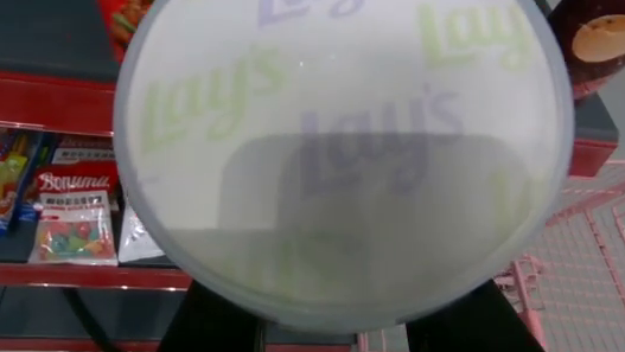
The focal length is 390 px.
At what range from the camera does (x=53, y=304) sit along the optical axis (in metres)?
0.912

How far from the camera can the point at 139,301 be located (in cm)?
95.9

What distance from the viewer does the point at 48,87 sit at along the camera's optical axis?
0.863 ft

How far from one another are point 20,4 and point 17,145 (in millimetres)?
451

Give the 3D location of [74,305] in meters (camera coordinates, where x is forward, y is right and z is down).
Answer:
(0.912, -0.583, 0.316)

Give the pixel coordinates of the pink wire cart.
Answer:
(620, 286)

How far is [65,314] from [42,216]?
444mm

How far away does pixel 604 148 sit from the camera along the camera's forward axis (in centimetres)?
36.3

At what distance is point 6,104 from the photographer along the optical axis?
10.44 inches

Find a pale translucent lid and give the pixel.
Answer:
(340,142)

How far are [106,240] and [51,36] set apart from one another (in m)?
0.411

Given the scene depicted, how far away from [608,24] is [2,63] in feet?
1.360

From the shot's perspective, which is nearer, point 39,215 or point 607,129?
point 607,129

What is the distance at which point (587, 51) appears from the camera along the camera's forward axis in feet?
0.949

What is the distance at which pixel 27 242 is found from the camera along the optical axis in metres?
0.592

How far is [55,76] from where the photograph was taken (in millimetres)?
266

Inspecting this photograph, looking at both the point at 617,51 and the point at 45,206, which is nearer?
the point at 617,51

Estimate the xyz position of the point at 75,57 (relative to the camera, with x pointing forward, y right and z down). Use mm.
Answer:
(275, -171, -85)
